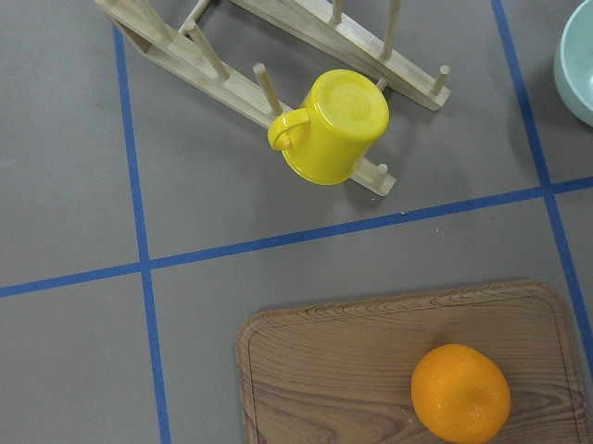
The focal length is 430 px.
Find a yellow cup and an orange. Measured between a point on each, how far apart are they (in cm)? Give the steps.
Yellow cup: at (334, 125), depth ≈ 31.8 cm
Orange: at (460, 393), depth ≈ 32.7 cm
Offset in the image plane ≈ 22.5 cm
Depth offset = 32.7 − 31.8 = 0.9 cm
Straight-line distance = √(offset in the image plane² + depth offset²) = √(22.5² + 0.9²) = 22.5 cm
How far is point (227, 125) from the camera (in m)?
0.45
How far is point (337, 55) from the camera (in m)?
0.44
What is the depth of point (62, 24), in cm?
49.1
